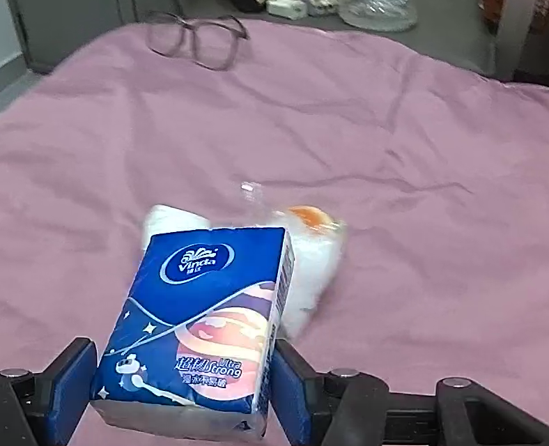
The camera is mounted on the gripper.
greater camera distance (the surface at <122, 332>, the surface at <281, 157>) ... The surface at <281, 157>
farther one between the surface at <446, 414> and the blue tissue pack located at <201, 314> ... The blue tissue pack located at <201, 314>
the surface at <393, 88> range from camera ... 19 inches
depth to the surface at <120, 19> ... 52 inches
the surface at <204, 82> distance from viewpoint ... 20 inches
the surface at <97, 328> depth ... 12 inches
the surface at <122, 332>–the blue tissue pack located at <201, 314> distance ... 1 inch
